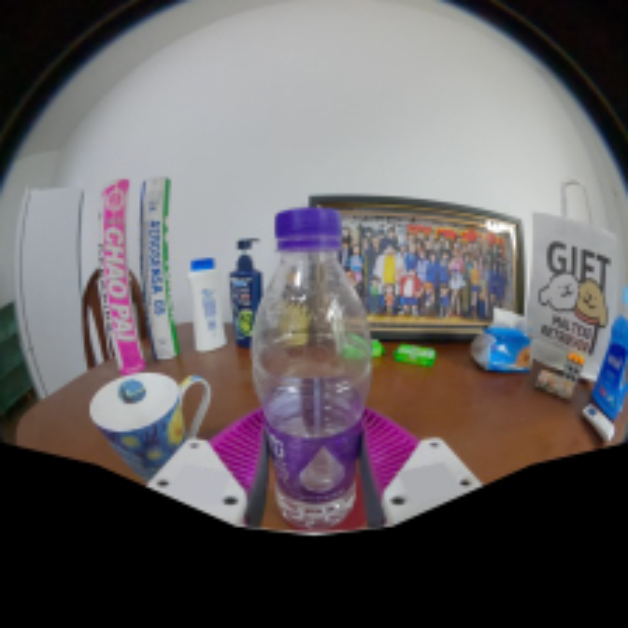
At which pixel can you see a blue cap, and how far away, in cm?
(203, 264), 47.4 cm

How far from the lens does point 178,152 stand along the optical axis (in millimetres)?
593

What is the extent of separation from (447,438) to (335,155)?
0.67 metres

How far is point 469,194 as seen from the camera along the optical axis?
1.744 feet

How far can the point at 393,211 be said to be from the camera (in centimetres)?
53.6

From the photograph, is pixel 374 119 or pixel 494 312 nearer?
pixel 494 312

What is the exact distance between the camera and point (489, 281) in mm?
513

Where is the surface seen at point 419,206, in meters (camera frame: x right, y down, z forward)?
(0.249, -0.257, 0.513)

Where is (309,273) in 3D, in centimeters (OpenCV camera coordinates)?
(-0.2, -1.5, 9.4)

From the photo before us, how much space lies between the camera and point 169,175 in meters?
0.61

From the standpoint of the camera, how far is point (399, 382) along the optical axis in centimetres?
38.8

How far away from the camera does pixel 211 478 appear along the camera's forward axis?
68mm

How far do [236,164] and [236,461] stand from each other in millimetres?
734

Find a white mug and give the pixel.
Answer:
[141, 421]

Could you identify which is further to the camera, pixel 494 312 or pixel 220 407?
pixel 494 312

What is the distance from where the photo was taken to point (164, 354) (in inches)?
17.72

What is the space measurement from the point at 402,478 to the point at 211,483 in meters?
0.07

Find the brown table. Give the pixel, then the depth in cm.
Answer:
[463, 407], 29.8 cm

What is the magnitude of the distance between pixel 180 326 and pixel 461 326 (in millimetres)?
793

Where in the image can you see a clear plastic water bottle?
(309, 351)

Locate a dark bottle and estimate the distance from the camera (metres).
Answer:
[248, 290], 0.492 metres

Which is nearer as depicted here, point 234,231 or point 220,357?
point 220,357
